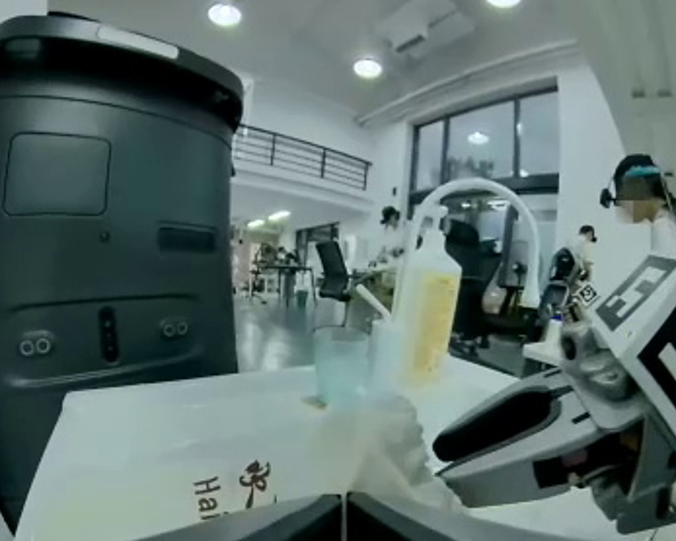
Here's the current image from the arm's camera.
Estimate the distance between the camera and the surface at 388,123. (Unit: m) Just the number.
6.49

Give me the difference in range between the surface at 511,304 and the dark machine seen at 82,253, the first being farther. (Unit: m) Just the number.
1.62

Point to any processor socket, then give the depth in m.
processor socket not found

